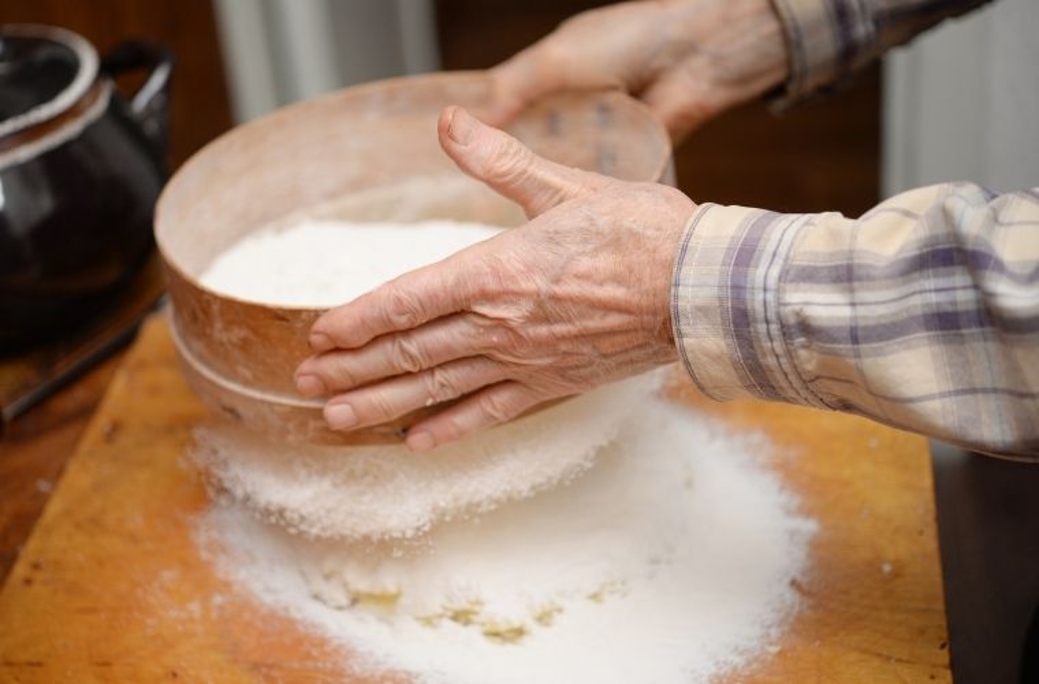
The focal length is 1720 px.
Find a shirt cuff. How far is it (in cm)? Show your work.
Pixel: (737, 305)
Opposite edges: (721, 205), (751, 397)
Size in the image = sqrt((751 - 721)**2 + (397 - 205)**2) = 194 px
Physical size ~ 7.7 cm
Distance = focal length * physical size / size in the image = 1720 * 7.7 / 194 = 68.3 cm
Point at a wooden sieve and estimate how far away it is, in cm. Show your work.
Pixel: (347, 183)
Opposite edges: (171, 323), (618, 93)
Size in the image = sqrt((618 - 171)**2 + (323 - 93)**2) = 503 px
Physical size ~ 25.3 cm
Distance = focal length * physical size / size in the image = 1720 * 25.3 / 503 = 86.5 cm
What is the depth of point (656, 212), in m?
0.71
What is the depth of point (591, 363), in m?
0.72
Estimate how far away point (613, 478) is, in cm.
81.0
